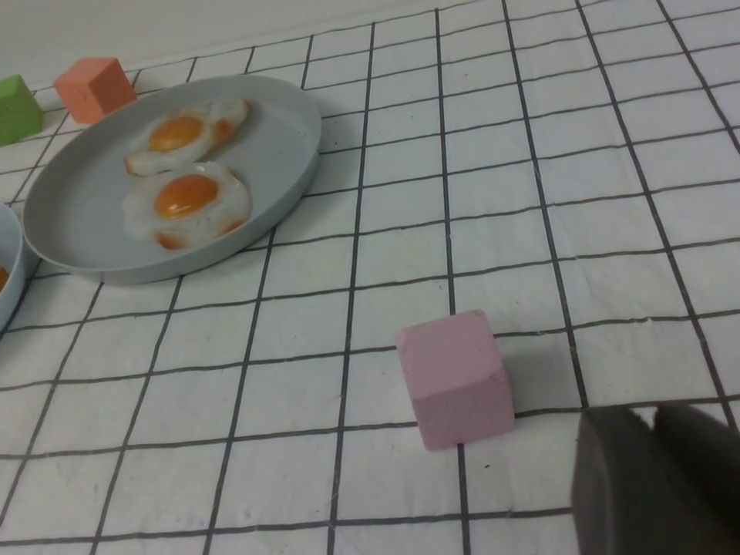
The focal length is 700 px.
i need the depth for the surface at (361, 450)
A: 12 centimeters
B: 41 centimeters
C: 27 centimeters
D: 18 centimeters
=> C
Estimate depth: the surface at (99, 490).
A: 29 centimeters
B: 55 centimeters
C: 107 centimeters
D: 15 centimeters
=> A
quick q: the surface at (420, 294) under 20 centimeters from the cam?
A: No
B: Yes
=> A
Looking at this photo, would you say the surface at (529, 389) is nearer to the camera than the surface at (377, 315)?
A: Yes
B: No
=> A
